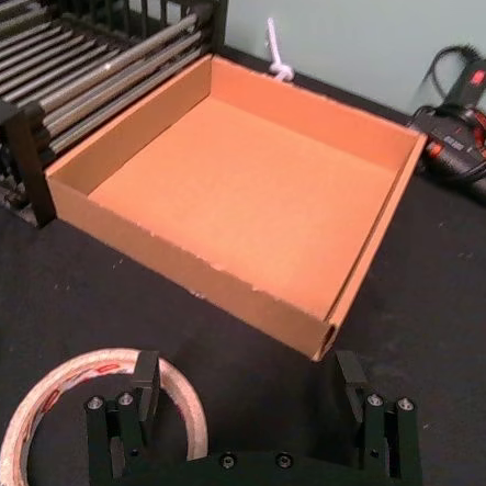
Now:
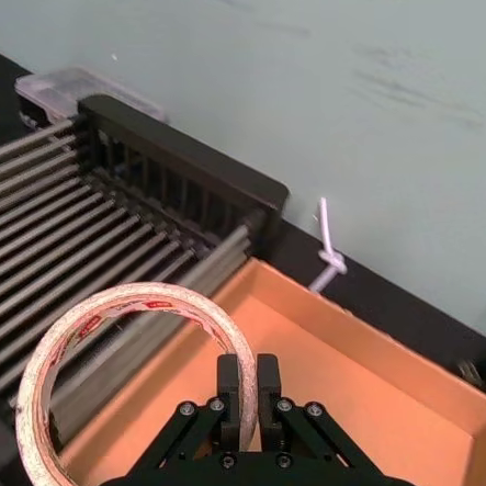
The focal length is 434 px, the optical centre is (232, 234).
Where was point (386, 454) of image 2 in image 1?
[325, 184]
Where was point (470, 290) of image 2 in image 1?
[400, 76]
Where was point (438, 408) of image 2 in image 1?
[369, 155]
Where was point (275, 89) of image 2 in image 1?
out of view
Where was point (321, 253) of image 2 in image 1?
[272, 66]
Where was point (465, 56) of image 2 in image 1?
out of view
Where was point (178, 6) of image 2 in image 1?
out of view
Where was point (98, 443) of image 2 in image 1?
[85, 169]
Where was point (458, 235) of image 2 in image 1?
[384, 22]
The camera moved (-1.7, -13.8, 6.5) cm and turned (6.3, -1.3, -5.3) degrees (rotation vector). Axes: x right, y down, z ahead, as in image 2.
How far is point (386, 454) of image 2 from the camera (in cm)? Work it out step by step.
Same point in image 1: (325, 184)
Lens distortion: small
Without the rotation = (325, 184) rotated by (-6.3, 1.3, 5.3) degrees = (337, 241)
Disparity in y = 241 - 454 = -213 px
Pixels from centre = 241 - 234 = 7 px
Depth = (focal length · move down - pixels from centre · move ahead) / disparity = (434 · (-13.8) - 7 · 6.5) / (-213) = (-5989.2 - 45.5) / (-213) = -6034.7 / (-213) = 28.3 cm
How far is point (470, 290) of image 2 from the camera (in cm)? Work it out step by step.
Same point in image 1: (400, 76)
Lens distortion: small
Without the rotation = (400, 76) rotated by (-6.3, 1.3, 5.3) degrees = (417, 143)
Disparity in y = 143 - 290 = -147 px
Pixels from centre = 143 - 234 = -91 px
Depth = (focal length · move down - pixels from centre · move ahead) / disparity = (434 · (-13.8) - (-91) · 6.5) / (-147) = (-5989.2 - (-591.5)) / (-147) = -5397.7 / (-147) = 36.7 cm
